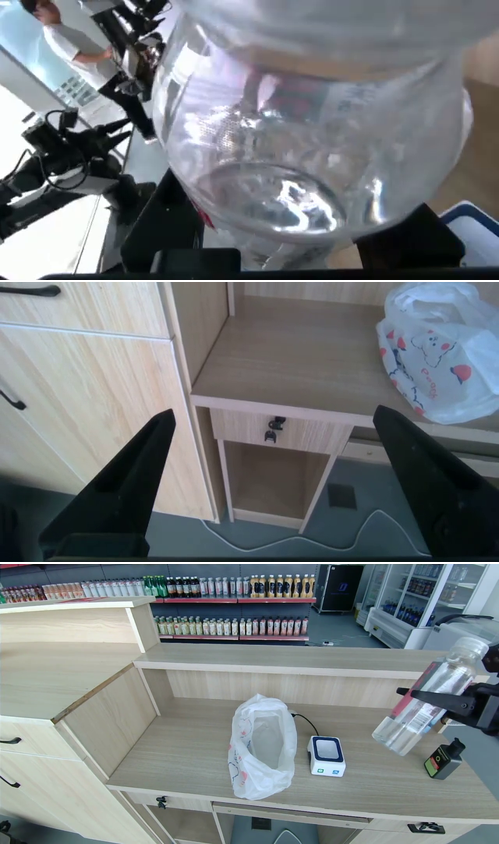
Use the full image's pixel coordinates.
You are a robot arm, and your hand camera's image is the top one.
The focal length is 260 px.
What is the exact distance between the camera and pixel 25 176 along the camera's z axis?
59.9 cm

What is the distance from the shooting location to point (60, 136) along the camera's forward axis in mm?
622

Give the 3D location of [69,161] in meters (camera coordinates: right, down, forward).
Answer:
(-0.439, 0.054, 0.630)

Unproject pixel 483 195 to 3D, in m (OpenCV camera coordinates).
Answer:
(0.351, 0.084, 0.375)

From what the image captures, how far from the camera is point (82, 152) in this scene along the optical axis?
0.640 metres

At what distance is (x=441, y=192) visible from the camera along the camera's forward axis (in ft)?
1.331

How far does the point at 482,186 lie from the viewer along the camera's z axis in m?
0.385

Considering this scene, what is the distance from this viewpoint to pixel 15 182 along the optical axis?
59.5 cm

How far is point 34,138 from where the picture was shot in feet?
1.925

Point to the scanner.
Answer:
[475,222]

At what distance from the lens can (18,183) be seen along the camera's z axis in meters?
0.598
